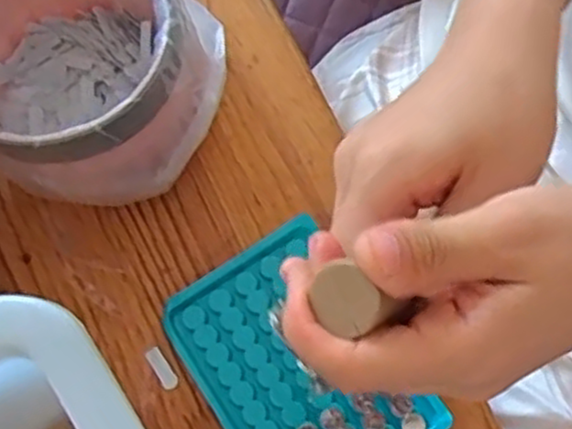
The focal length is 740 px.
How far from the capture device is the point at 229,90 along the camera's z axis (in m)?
0.42

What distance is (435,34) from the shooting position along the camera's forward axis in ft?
1.44

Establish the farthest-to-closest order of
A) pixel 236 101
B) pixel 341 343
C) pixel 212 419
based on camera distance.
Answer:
pixel 236 101, pixel 212 419, pixel 341 343

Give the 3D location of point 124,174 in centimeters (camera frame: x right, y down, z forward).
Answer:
(-8.0, -2.0, 37.9)

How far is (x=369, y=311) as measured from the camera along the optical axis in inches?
7.80

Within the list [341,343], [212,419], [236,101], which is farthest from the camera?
[236,101]

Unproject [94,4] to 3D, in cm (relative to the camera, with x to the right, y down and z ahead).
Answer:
(-10.3, -11.5, 41.9)

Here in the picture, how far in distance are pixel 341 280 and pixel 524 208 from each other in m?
0.06

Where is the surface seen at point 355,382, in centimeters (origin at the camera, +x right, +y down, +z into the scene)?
(1.9, 4.6, 20.1)

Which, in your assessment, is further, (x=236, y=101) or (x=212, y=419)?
(x=236, y=101)

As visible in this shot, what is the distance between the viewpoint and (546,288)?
0.20m

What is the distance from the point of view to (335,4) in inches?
21.25

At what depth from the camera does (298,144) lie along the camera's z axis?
41.4 centimetres

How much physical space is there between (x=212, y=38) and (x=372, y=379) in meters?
0.26

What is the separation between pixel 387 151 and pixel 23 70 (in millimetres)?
266

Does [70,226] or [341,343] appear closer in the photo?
[341,343]

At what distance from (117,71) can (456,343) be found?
0.895 ft

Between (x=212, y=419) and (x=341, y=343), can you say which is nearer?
(x=341, y=343)

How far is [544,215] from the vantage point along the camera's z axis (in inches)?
8.09

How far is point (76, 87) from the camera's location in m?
0.42

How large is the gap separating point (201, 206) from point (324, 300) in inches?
8.30

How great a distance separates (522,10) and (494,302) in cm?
11.3

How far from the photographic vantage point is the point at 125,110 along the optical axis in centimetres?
33.5
